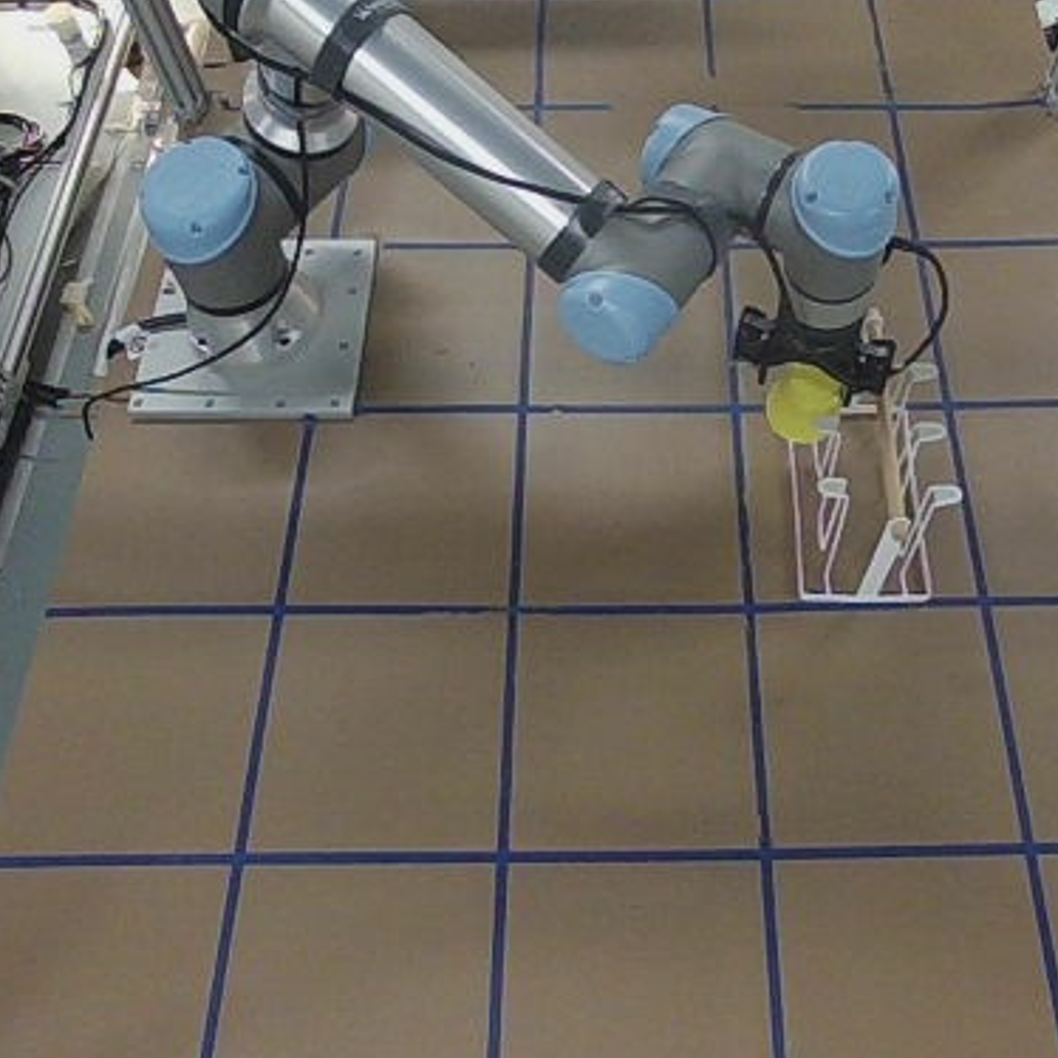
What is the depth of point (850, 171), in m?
0.732
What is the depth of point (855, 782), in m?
0.975
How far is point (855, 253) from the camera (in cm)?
75.4
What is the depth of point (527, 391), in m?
1.190
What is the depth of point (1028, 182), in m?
1.347
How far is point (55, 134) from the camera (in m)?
2.310
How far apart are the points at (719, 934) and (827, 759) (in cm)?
18.6
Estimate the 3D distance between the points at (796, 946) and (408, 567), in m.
0.519
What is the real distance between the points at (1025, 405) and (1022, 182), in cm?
34.6
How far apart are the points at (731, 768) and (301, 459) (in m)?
0.567
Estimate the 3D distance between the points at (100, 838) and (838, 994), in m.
0.674
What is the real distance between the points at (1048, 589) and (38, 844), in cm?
99.7
